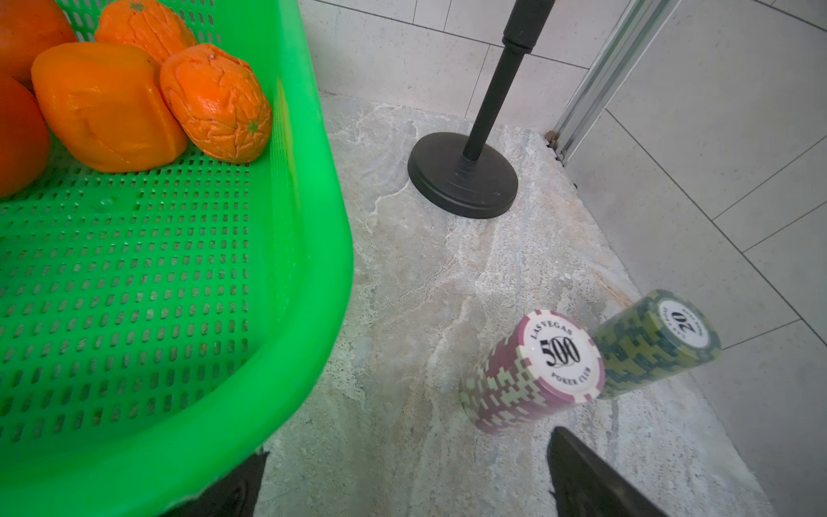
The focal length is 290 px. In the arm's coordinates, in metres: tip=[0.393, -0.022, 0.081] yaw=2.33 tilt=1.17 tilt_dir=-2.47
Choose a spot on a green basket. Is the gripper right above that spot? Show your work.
Green basket: pixel (176, 275)
Where the gripper would land: (376, 474)
Gap right in the picture ≈ -0.132 m
Gap up in the picture ≈ 0.092 m
Picture right, in the arm's axes = (cos(yaw), sin(yaw)) = (cos(2.33), sin(2.33)) = (-0.688, 0.725)
Picture up, in the arm's axes = (-sin(yaw), cos(yaw)) = (-0.725, -0.688)
Move = gap right * picture right + gap up * picture up = -0.132 * (-0.688, 0.725) + 0.092 * (-0.725, -0.688) = (0.024, -0.159) m
Target = tip + move = (0.393, -0.022) + (0.024, -0.159) = (0.417, -0.181) m
Length of the move = sqrt(0.024^2 + (-0.159)^2) = 0.161 m
Lined up (within 0.02 m)? 0.161 >= 0.02, so no
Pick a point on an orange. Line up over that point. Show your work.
Orange: pixel (110, 119)
Where the gripper would land: (376, 474)
Gap right in the picture ≈ -0.186 m
Gap up in the picture ≈ 0.163 m
Picture right, in the arm's axes = (cos(yaw), sin(yaw)) = (cos(2.33), sin(2.33)) = (-0.688, 0.725)
Picture up, in the arm's axes = (-sin(yaw), cos(yaw)) = (-0.725, -0.688)
Move = gap right * picture right + gap up * picture up = -0.186 * (-0.688, 0.725) + 0.163 * (-0.725, -0.688) = (0.010, -0.247) m
Target = tip + move = (0.393, -0.022) + (0.010, -0.247) = (0.403, -0.269) m
Length of the move = sqrt(0.010^2 + (-0.247)^2) = 0.247 m
Lined up already (within 0.02 m)? 0.247 >= 0.02, so no
